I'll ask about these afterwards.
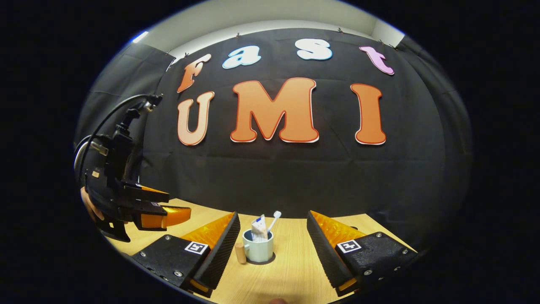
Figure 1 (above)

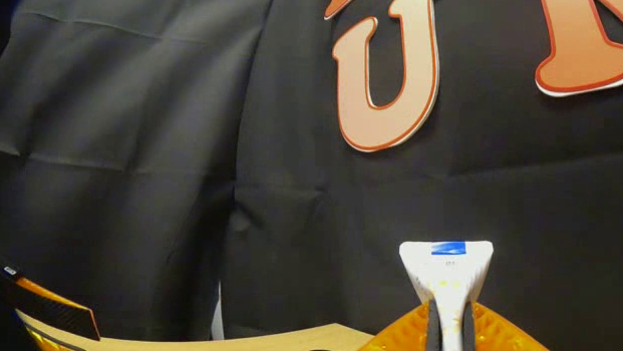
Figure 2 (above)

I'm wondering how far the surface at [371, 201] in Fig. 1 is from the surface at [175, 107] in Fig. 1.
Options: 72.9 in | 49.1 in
49.1 in
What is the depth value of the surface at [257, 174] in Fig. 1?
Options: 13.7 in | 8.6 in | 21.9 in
21.9 in
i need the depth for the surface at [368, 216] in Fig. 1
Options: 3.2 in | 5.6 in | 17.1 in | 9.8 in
17.1 in
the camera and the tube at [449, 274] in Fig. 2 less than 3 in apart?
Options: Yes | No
No
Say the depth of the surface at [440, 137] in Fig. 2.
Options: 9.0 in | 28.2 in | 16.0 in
16.0 in
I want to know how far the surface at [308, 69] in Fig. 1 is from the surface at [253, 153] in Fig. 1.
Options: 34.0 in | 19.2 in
19.2 in
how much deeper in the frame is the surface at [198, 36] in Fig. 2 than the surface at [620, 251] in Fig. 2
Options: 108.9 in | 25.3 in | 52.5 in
25.3 in
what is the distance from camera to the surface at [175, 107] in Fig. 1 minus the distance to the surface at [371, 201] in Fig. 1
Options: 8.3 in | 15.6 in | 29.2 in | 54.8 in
8.3 in
